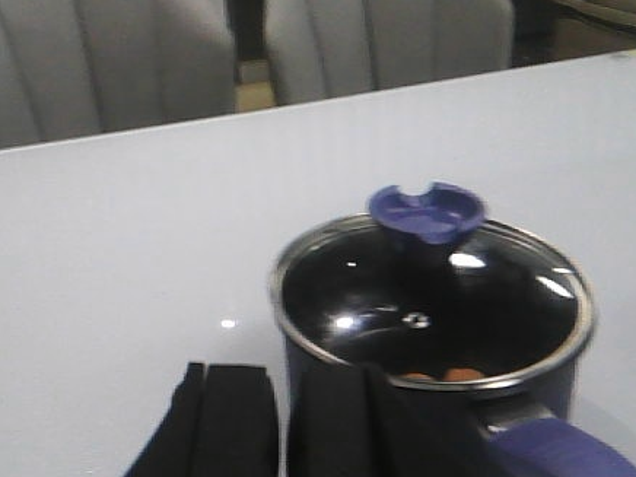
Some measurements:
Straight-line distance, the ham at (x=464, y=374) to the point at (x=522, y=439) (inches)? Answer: 1.6 inches.
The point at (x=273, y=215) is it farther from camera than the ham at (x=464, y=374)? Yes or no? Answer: Yes.
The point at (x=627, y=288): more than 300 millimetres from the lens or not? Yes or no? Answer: Yes.
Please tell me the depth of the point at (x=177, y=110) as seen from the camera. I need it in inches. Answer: 51.1 inches.
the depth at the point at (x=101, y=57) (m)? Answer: 1.283 metres.
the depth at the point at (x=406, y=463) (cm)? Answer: 8.8 centimetres.
